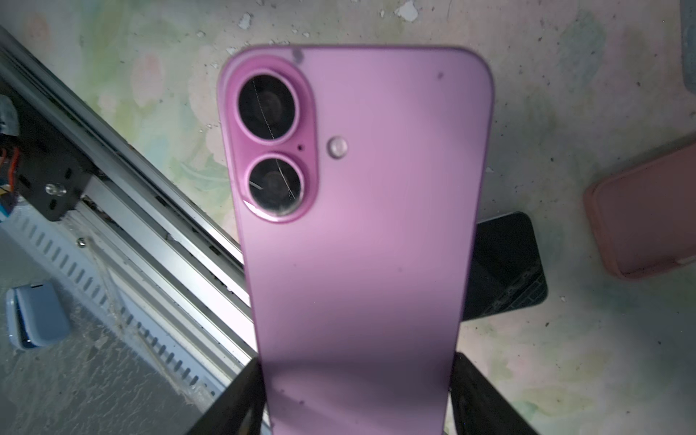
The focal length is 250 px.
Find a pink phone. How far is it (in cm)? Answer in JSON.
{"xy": [356, 129], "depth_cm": 6.0}
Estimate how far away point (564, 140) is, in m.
0.184
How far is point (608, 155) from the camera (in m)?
0.181
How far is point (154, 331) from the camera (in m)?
0.248
